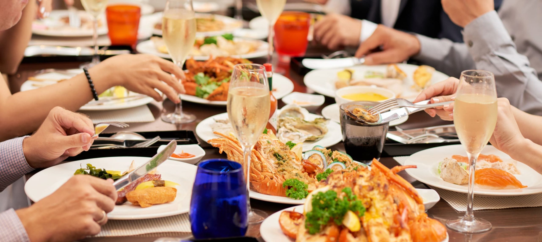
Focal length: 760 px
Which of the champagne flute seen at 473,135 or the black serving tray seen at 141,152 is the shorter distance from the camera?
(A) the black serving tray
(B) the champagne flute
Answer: B
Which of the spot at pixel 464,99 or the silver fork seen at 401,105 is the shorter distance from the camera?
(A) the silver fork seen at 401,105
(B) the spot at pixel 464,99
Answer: B
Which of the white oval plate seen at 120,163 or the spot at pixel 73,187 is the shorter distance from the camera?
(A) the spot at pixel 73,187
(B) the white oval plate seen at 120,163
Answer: A
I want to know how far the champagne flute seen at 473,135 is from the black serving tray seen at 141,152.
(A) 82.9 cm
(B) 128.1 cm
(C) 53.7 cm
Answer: C
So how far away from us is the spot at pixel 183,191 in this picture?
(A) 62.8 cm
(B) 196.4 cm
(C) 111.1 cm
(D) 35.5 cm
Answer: C
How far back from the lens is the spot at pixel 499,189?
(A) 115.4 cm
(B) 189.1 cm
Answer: A
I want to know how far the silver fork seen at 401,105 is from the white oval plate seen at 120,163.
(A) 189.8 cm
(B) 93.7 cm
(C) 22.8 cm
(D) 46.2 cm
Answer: D
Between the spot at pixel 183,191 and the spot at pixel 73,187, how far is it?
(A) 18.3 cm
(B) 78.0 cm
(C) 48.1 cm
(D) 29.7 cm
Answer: A
